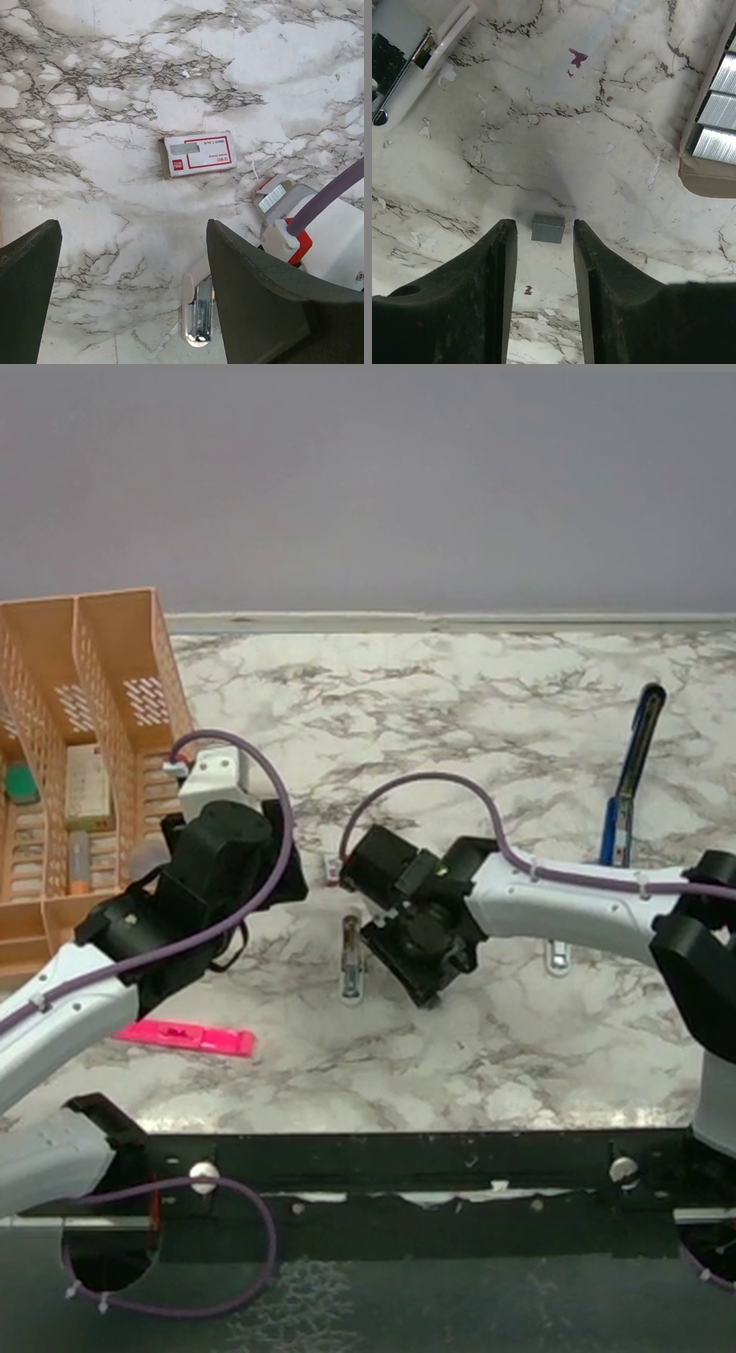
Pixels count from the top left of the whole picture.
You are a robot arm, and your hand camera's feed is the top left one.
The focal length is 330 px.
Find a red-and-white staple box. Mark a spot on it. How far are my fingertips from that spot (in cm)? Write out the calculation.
Where the fingertips would meet: pixel (132, 227), depth ~ 14.9 cm
Red-and-white staple box: pixel (198, 154), depth ~ 30.5 cm
Forward = object depth - fingertip depth = 30.5 - 14.9 = 15.6 cm
Right of the fingertips ~ 5.3 cm
Down from the fingertips ~ -4.8 cm
Straight-line distance = sqrt(forward**2 + right**2 + down**2) = sqrt(15.6**2 + 5.3**2 + (-4.8)**2) = 17.2 cm
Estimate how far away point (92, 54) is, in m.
0.311
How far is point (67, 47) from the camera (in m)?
0.306
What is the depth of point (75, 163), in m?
0.294
